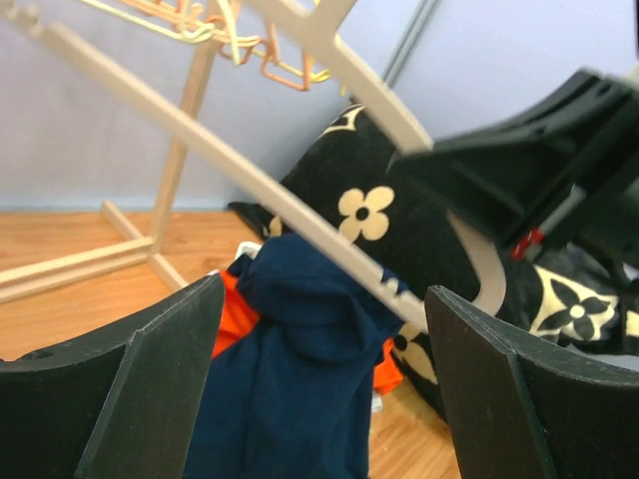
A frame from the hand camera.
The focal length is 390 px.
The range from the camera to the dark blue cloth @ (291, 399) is 367 mm.
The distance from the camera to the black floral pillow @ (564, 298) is 537 mm.
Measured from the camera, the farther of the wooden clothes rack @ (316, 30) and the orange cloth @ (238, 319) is the orange cloth.
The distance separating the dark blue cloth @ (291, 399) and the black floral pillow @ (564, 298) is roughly 409 mm.
